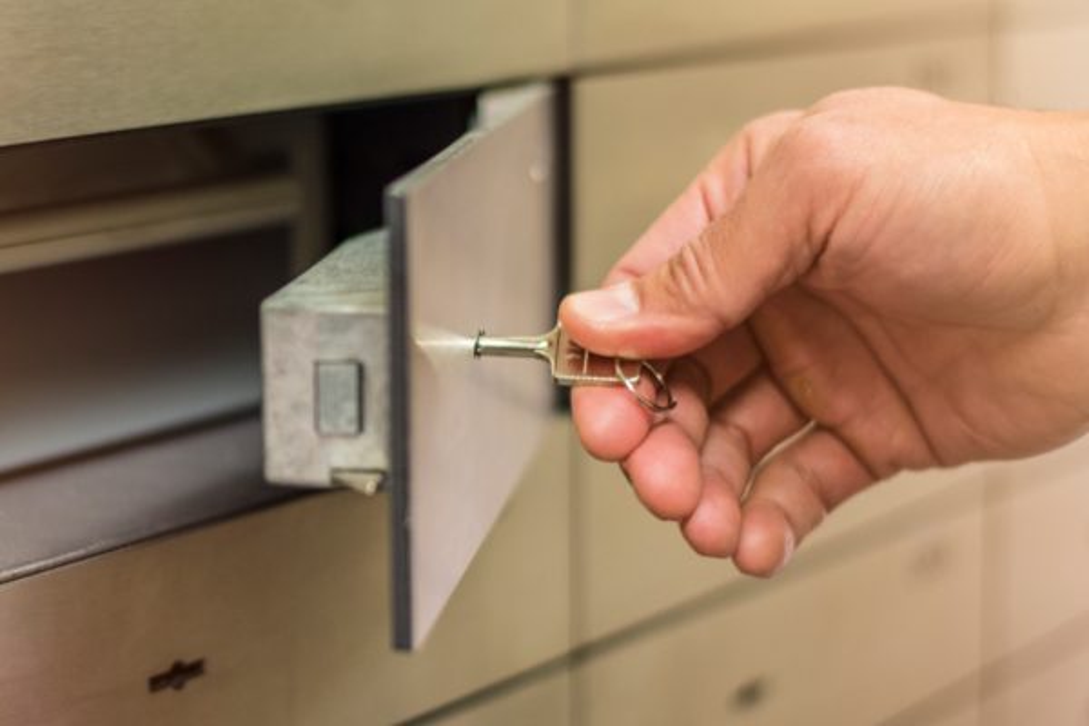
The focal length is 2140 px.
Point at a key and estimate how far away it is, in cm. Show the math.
Pixel: (579, 365)
Opposite edges: (478, 334), (672, 392)
Apparent span = sqrt((672 - 478)**2 + (392 - 334)**2) = 202 px
Real span ~ 5.0 cm
Depth = focal length * real span / apparent span = 2140 * 5.0 / 202 = 53.0 cm
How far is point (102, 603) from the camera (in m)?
0.53
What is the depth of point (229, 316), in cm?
64.9
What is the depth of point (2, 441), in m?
0.57
